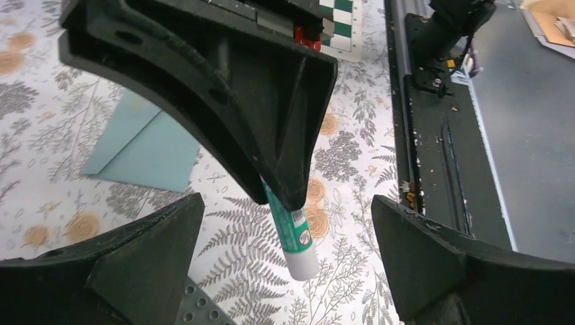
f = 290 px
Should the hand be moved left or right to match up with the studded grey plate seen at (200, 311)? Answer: Left, judging by the image.
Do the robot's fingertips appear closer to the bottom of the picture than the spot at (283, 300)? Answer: No.
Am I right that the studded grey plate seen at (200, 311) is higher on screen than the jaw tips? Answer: No.
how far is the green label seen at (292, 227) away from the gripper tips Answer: Roughly 0.9 inches.
